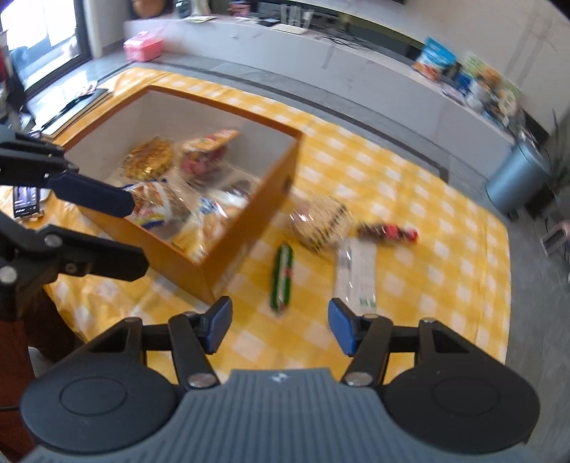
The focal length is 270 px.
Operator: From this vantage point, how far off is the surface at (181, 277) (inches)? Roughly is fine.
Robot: Approx. 11in.
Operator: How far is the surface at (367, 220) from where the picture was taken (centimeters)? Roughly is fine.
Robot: Approx. 40cm.
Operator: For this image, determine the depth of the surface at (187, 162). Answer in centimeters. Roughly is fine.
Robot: Approx. 35cm.
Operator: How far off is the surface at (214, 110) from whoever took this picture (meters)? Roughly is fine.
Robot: Approx. 0.34m.
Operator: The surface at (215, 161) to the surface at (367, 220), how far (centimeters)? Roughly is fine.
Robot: Approx. 24cm.
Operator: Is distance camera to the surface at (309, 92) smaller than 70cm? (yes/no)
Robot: No.
